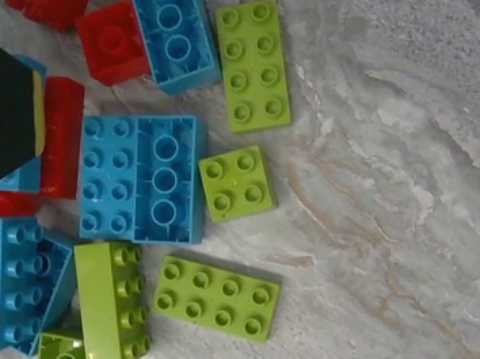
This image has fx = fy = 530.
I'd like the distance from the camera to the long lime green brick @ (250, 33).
I'd estimate 10.5 inches.
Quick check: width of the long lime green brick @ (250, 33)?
Probably around 1.2 inches.
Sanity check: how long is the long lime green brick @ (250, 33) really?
2.5 inches or so.
